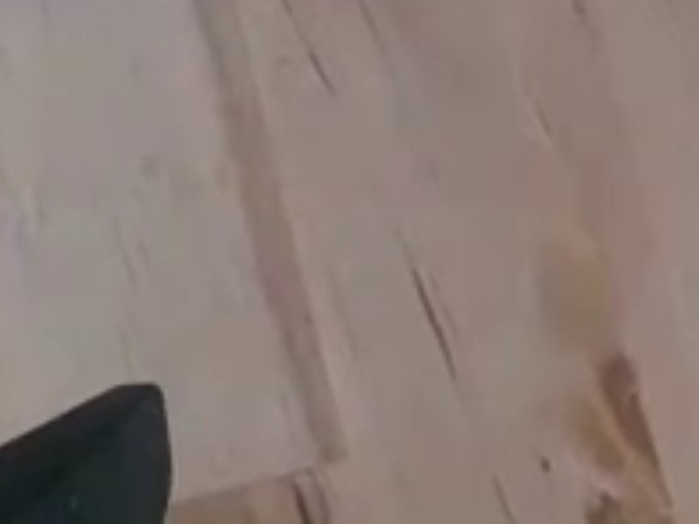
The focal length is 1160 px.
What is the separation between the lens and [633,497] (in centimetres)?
16.7

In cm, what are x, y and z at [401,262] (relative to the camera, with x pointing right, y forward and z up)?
(0.8, 17.3, 0.0)

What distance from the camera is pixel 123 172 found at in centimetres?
17.4

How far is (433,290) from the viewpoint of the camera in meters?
0.173

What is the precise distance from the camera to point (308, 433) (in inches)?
6.58

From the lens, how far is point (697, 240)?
177mm

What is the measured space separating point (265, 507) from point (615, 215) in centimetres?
6.8

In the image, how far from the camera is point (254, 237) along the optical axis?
173mm

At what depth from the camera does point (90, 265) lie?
0.560ft

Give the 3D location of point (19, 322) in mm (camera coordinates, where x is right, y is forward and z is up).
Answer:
(-46, 169, -8)

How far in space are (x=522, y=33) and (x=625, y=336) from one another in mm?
51

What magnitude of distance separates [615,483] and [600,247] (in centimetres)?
3.6

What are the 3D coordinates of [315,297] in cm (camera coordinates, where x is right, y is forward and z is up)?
(-0.5, 17.1, -0.5)

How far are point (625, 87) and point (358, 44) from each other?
0.043 m

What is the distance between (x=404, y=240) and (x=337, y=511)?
0.134 ft

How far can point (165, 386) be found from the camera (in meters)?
0.168

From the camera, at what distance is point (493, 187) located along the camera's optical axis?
6.96 inches

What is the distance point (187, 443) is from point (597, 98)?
82 millimetres
